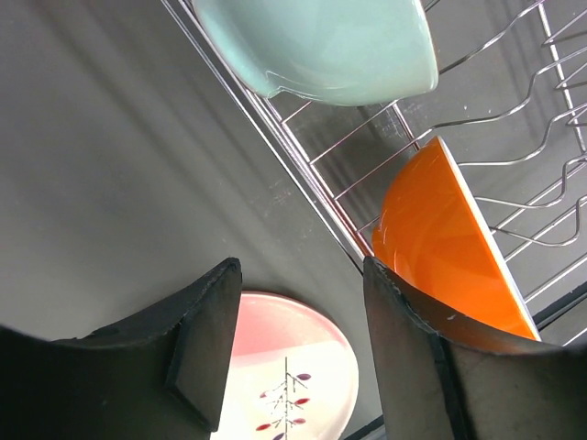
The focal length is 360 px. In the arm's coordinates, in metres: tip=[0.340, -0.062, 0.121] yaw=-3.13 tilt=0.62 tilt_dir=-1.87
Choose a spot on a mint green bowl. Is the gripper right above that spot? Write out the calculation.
Mint green bowl: at (341, 52)
Spot straight below the gripper: (270, 207)
Gap right in the image ≈ 0.009 m
Gap up in the image ≈ 0.079 m
Image right, in the arm's axes = (cos(yaw), sin(yaw)) = (cos(-3.13), sin(-3.13)) = (-1.000, -0.012)
Image up, in the arm's axes = (-sin(yaw), cos(yaw)) = (0.012, -1.000)
Move = gap right × image right + gap up × image up = 0.009 × (-1.000, -0.012) + 0.079 × (0.012, -1.000) = (-0.008, -0.079) m
Target = tip + move = (0.340, -0.062) + (-0.008, -0.079) = (0.332, -0.141) m
Length of the move = √((-0.008)² + (-0.079)²) = 0.079 m
Lined up (within 0.02 m)? 0.079 ≥ 0.02, so no
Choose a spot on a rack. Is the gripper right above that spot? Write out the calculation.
Rack: at (343, 153)
Spot straight below the gripper: (270, 207)
Gap right in the image ≈ 0.051 m
Gap up in the image ≈ 0.035 m
Image right, in the arm's axes = (cos(yaw), sin(yaw)) = (cos(-3.13), sin(-3.13)) = (-1.000, -0.012)
Image up, in the arm's axes = (-sin(yaw), cos(yaw)) = (0.012, -1.000)
Move = gap right × image right + gap up × image up = 0.051 × (-1.000, -0.012) + 0.035 × (0.012, -1.000) = (-0.051, -0.036) m
Target = tip + move = (0.340, -0.062) + (-0.051, -0.036) = (0.289, -0.098) m
Length of the move = √((-0.051)² + (-0.036)²) = 0.062 m
Lined up (within 0.02 m)? 0.062 ≥ 0.02, so no
